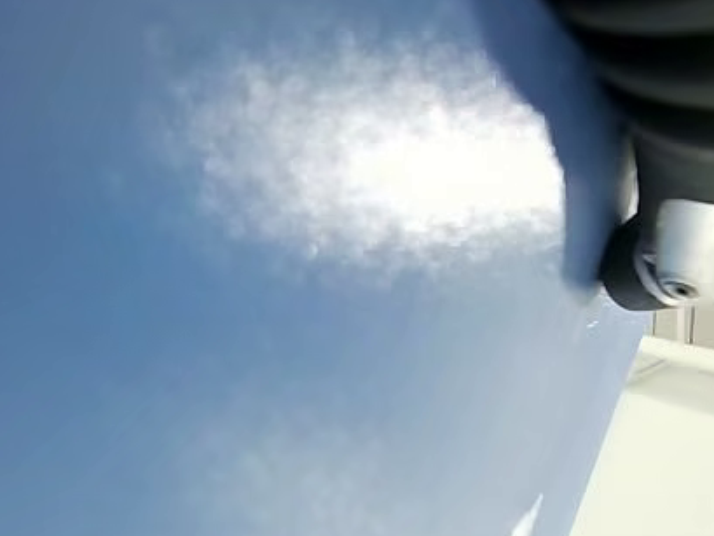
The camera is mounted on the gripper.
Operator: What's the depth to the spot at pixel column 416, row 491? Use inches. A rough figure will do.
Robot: 3 in
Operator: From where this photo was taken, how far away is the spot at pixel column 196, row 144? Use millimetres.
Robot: 43 mm
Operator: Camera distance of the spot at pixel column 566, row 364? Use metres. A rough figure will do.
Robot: 0.11 m
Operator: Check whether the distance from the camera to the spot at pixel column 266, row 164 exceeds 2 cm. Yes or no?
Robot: yes
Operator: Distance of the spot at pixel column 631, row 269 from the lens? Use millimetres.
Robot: 115 mm
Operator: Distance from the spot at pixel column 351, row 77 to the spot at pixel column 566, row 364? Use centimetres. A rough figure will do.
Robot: 8 cm
